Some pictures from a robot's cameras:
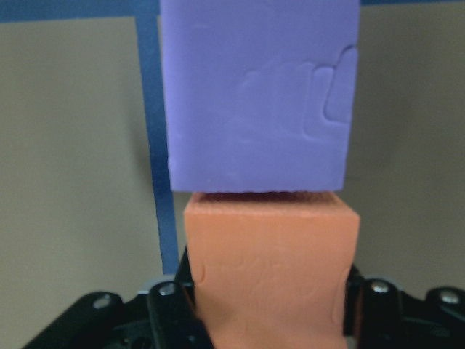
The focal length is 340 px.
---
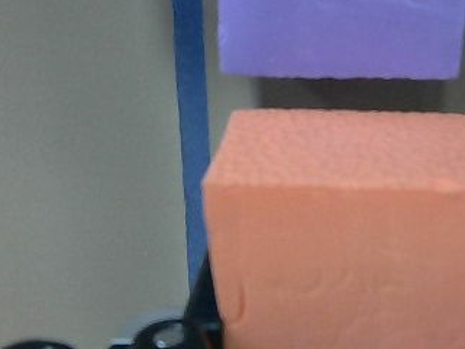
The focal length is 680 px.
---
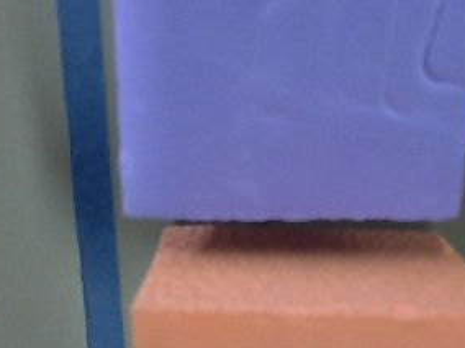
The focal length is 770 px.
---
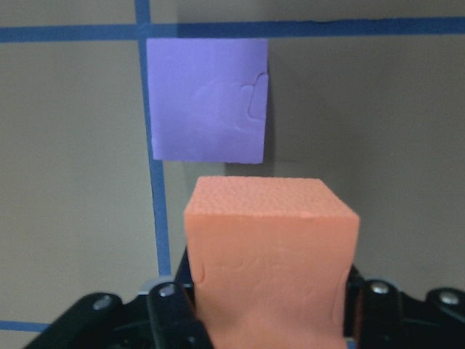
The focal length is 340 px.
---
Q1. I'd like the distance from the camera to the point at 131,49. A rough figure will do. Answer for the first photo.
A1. I'd estimate 16 cm.

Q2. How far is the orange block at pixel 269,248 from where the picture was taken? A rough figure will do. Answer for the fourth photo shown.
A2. About 12 cm from the camera.

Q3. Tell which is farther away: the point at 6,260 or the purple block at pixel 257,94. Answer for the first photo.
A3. That's the point at 6,260.

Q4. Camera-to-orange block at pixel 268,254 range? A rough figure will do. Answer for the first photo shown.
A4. Roughly 11 cm from the viewpoint.

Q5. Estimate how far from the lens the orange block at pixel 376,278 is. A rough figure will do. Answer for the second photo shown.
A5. Somewhere near 12 cm.

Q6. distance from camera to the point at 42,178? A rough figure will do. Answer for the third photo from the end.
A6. 24 cm from the camera.

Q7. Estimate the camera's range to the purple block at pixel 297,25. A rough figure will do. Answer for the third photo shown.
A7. Close to 12 cm.

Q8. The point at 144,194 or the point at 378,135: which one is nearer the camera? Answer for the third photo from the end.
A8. It's the point at 378,135.

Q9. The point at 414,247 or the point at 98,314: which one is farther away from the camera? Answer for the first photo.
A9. the point at 414,247

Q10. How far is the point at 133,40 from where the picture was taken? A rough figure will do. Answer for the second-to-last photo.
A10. About 12 cm from the camera.

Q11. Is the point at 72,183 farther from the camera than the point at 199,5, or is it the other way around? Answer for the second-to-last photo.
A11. The point at 72,183 is further away.

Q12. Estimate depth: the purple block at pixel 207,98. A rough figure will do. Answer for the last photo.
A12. Close to 16 cm.

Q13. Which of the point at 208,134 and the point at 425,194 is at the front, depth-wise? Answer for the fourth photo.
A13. I'd say the point at 208,134.

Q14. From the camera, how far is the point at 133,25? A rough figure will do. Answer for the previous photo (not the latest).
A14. It's 12 cm away.

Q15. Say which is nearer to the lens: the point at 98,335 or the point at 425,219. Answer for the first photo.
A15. The point at 98,335 is nearer the lens.

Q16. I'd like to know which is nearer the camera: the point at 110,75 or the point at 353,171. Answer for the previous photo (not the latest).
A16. That's the point at 353,171.

